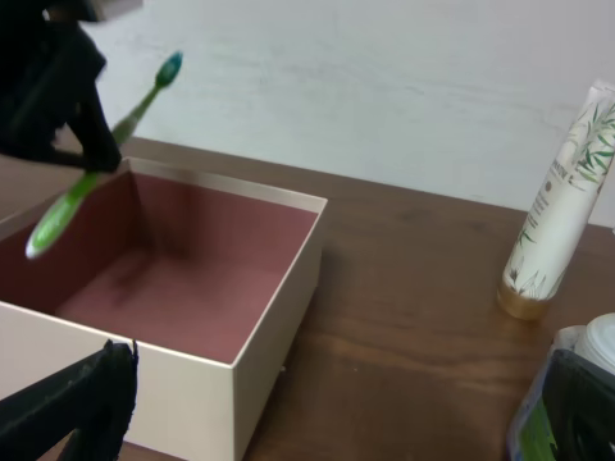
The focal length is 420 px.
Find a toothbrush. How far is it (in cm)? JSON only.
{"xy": [55, 219], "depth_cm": 26.1}
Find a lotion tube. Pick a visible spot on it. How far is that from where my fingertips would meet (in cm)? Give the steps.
Where the fingertips would meet: at (337, 381), depth ≈ 9.5 cm
Lotion tube: at (549, 237), depth ≈ 33.5 cm
Forward = object depth - fingertip depth = 33.5 - 9.5 = 24.0 cm
Right of the fingertips ≈ 17.1 cm
Down from the fingertips ≈ -2.8 cm
Total distance = √(forward² + right² + down²) = √(24.0² + 17.1² + (-2.8)²) = 29.6 cm
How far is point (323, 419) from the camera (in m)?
0.273
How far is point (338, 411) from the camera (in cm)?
27.9
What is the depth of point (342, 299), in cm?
38.0
